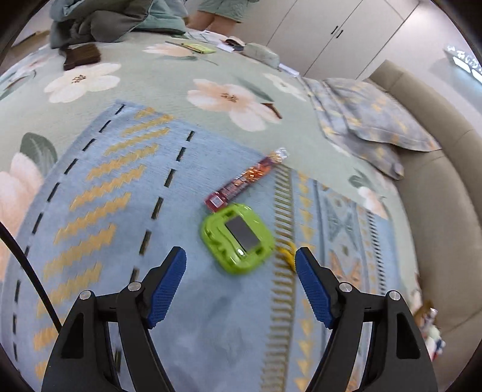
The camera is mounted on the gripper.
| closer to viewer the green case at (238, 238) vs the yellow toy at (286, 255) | the green case |
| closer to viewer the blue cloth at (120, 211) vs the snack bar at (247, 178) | the blue cloth |
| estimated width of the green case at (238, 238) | 6.1 cm |
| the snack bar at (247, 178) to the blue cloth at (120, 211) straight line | 14.9 cm |
